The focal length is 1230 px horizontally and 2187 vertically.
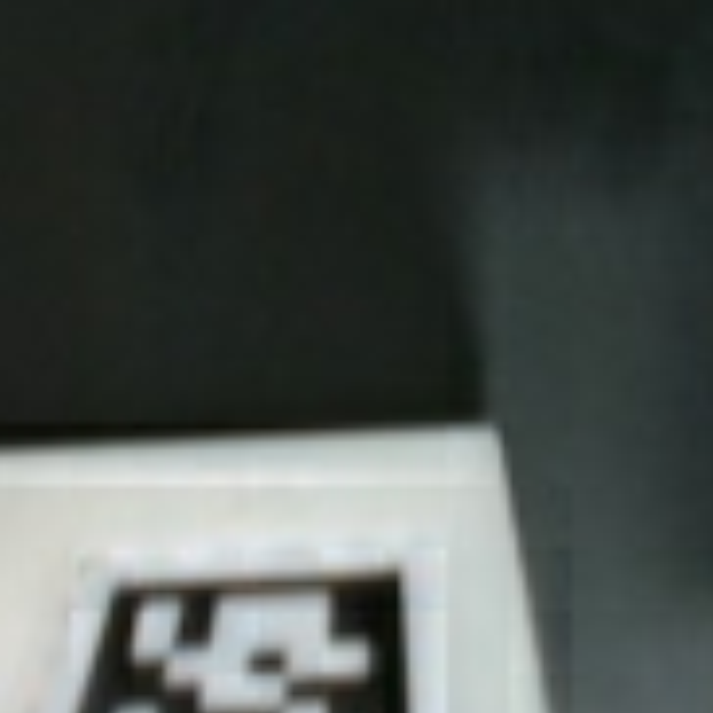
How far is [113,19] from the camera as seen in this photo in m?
0.10

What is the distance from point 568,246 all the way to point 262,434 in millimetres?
26

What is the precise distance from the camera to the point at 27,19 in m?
0.10

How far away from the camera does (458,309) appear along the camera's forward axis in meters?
0.10

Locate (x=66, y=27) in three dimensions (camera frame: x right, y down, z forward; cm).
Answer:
(-2.2, -1.4, 9.5)

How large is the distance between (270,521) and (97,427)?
1.8cm

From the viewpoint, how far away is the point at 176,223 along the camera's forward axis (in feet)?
0.32

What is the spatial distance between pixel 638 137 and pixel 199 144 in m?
0.03

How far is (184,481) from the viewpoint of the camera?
9.6cm

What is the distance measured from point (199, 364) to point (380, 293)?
1.5cm

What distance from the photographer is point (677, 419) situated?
0.329 feet

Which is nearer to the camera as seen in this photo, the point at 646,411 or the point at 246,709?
the point at 246,709

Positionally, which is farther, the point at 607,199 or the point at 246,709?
the point at 607,199

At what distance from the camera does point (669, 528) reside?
0.10m

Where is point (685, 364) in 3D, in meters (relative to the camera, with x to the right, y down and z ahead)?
(0.026, 0.000, 0.100)

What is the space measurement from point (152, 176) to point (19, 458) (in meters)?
0.02

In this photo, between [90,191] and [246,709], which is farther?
[90,191]

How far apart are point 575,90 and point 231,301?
0.03 meters

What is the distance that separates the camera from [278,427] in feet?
0.33

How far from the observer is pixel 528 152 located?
97 millimetres

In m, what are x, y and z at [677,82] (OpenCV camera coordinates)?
(0.025, -0.012, 0.095)
